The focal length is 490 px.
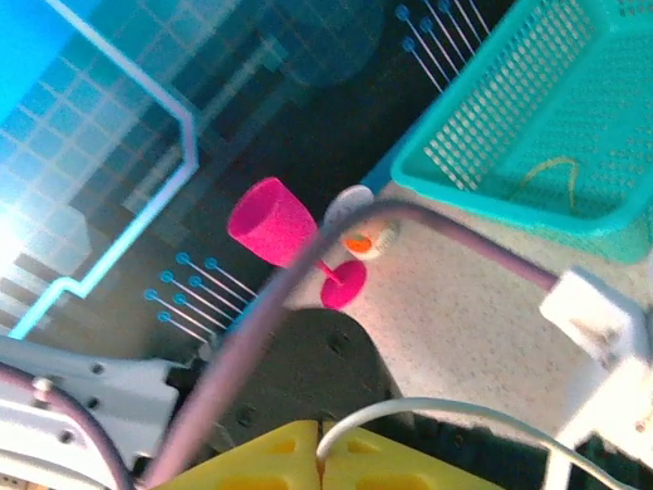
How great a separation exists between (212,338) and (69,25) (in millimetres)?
471

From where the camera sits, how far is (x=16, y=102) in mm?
563

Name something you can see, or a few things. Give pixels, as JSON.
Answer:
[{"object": "tan wire", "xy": [573, 174]}, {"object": "white cable", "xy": [440, 405]}]

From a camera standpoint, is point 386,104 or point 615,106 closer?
point 615,106

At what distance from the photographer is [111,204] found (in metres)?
0.646

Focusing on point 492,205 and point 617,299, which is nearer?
point 617,299

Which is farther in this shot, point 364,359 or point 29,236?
point 29,236

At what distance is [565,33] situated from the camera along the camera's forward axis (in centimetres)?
57.1

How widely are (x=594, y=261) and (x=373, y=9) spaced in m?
0.449

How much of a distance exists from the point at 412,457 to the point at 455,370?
408mm

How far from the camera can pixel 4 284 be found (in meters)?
0.634

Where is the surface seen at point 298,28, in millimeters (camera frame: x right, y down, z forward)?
(-37, -282, 650)

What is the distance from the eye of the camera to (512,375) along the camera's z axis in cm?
41.9

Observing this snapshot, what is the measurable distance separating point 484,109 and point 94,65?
0.453m

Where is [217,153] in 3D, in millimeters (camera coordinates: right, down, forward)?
(-149, -124, 674)

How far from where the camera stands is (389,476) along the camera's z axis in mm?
70

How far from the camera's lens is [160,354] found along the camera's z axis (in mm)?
759

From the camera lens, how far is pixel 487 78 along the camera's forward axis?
548 mm
